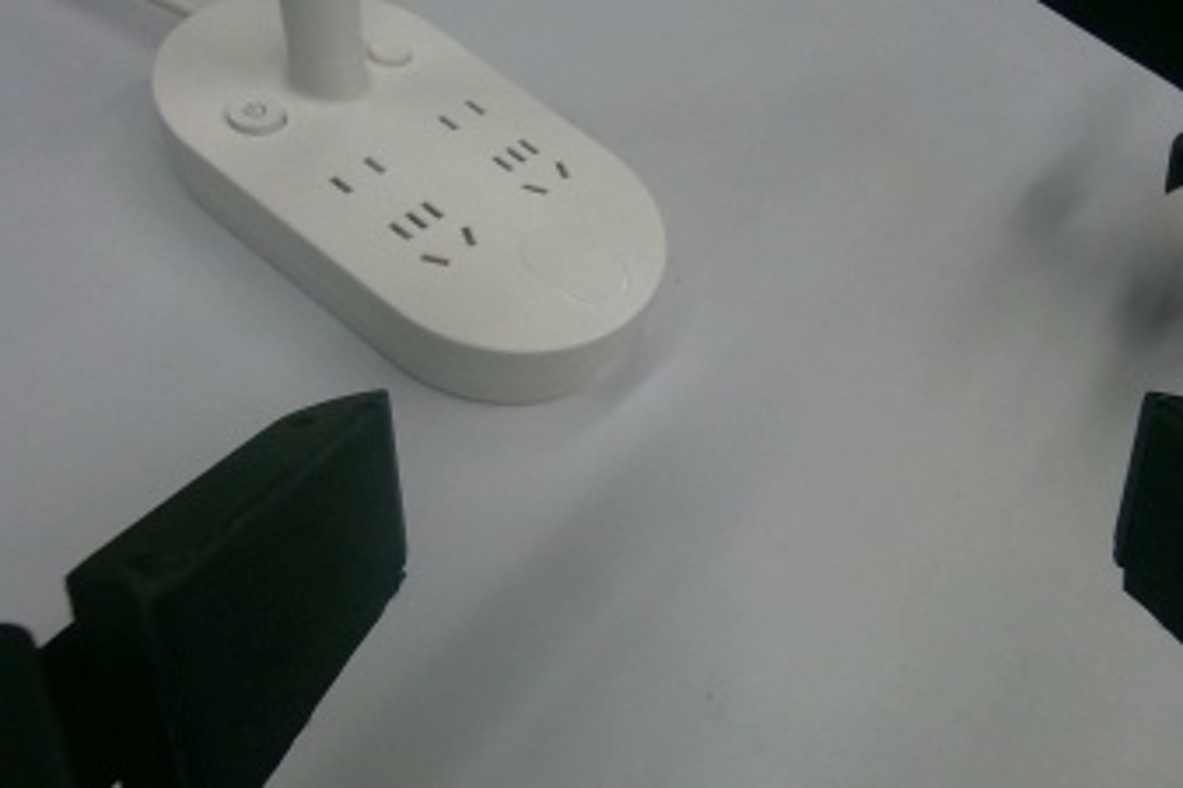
[request] Give an estimate of the overall length of the power strip. [millimeters] Digits only.
[reply] 175
[request] Work out how far the power strip is from the camera's viewpoint. [millimeters] Digits only.
[reply] 233
[request] Report the depth value at the power button. [millimeters] Digits only.
[reply] 227
